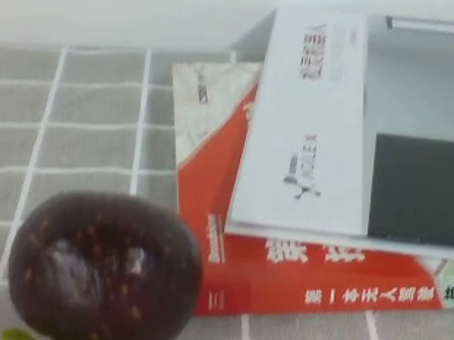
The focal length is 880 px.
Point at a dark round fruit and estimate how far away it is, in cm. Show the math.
Pixel: (104, 277)
Endpoints: (11, 298), (191, 314)
Span in pixels = √((191 − 11)² + (314 − 298)²) = 181 px
Physical span ≈ 6.2 cm
Depth = focal length × physical span ÷ span in pixels = 880 × 6.2 ÷ 181 = 30.1 cm
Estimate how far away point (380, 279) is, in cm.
34.9
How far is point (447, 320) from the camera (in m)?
0.351
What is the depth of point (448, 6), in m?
0.502
